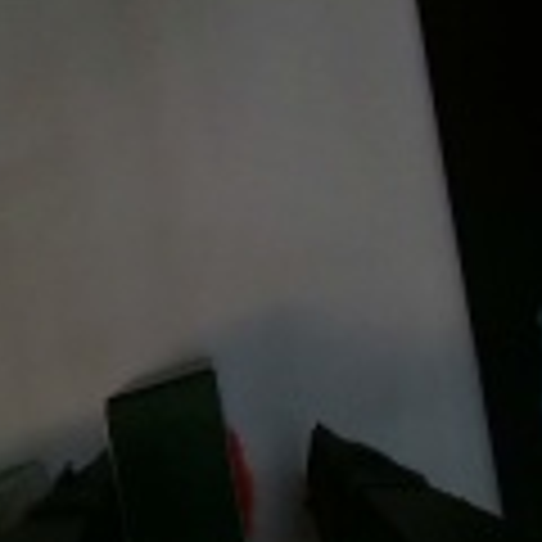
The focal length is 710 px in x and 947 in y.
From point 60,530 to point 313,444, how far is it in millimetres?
54

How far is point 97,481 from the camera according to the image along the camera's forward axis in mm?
121

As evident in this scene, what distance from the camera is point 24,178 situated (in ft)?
0.50

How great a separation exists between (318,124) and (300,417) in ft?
0.15

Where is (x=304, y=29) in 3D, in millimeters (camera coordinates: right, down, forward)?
(7, -38, 158)

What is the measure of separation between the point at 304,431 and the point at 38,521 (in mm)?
67

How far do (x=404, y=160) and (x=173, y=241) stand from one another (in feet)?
0.17

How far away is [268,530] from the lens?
0.497 feet

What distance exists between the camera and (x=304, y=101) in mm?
157

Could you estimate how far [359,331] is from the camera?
156 mm

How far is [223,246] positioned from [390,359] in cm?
4.1

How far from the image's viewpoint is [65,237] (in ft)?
0.50

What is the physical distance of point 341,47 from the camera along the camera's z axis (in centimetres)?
15.8

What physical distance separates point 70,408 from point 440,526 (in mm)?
85

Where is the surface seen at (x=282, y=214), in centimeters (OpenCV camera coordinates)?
(0.2, -0.9, 15.6)

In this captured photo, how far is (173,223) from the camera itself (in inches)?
6.08

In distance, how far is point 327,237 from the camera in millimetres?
157

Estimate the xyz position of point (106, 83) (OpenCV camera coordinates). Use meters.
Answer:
(-0.036, -0.030, 0.154)
